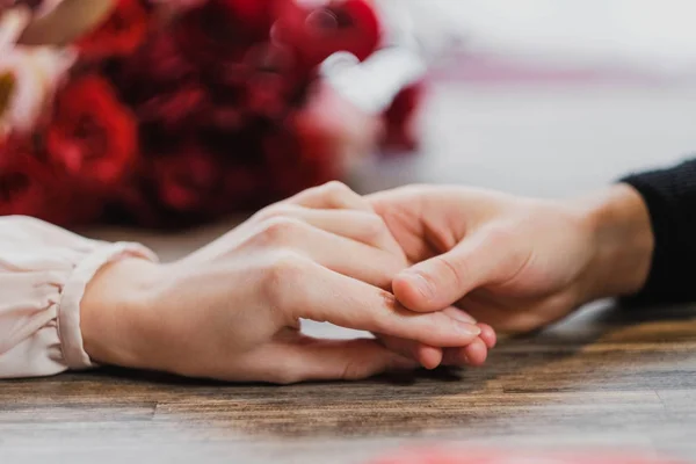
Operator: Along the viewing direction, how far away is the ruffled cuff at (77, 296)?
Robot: It's 66.6 cm away.
